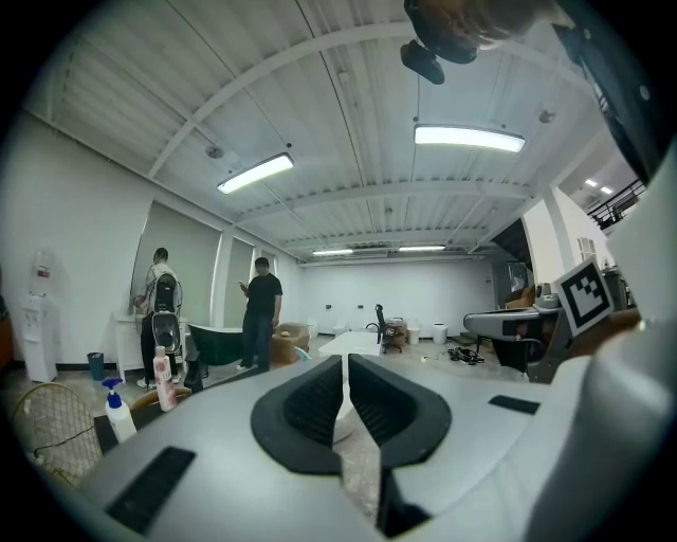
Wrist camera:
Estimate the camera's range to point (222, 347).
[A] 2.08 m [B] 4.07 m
A

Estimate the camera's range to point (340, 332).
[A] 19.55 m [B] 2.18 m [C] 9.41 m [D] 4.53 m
D

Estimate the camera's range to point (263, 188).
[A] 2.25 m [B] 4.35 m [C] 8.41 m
A

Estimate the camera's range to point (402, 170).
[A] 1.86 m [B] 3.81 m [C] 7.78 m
A

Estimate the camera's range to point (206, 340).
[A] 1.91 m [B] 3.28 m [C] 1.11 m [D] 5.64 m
A

